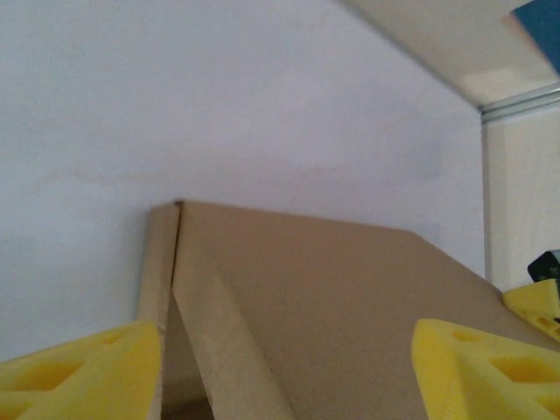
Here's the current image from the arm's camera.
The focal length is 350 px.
Question: The slanting panel at x=332, y=289 — depth, in mm?
Answer: 210

Question: Find the depth of pixel x=373, y=41. In mm, please.
Answer: 489

Question: How much is the distance from pixel x=17, y=122 to the slanting panel at x=332, y=289, in mm?
Answer: 233

Question: Depth-wise, pixel x=306, y=287 or pixel x=498, y=12: which comes first?
Answer: pixel x=306, y=287

Question: From this vantage point, how far off is pixel x=372, y=277, in mm?
Answer: 246

Question: Say the depth of pixel x=167, y=182. In mm, please.
Answer: 286

Question: Say whether pixel x=541, y=18 sits closer to the lens than pixel x=17, y=122 does.
Answer: no

